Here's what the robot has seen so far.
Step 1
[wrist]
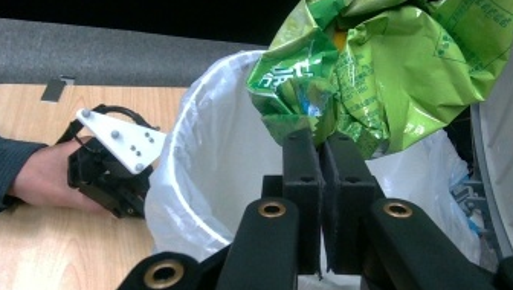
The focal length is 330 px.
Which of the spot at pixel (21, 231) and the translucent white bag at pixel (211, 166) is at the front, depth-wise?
The translucent white bag at pixel (211, 166) is closer to the camera.
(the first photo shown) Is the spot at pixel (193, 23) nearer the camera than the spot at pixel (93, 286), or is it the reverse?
The spot at pixel (93, 286) is closer to the camera.
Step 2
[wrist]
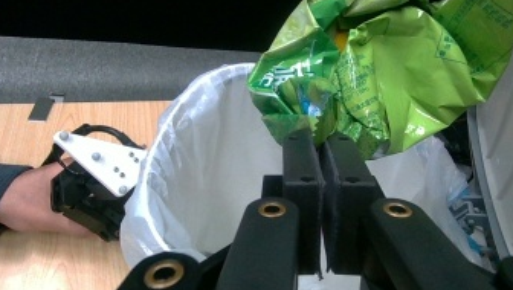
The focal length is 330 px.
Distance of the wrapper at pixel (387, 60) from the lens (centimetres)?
Its depth is about 13.2 centimeters.
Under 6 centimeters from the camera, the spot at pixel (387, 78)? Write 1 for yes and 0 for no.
0
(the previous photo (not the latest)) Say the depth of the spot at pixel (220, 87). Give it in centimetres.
Roughly 24.3 centimeters.
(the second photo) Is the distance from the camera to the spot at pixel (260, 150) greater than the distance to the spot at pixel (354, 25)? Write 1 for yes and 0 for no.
1
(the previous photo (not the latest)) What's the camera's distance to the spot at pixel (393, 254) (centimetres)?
5.9 centimeters, roughly.
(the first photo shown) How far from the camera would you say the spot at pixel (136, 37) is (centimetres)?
The depth is 146.1 centimeters.
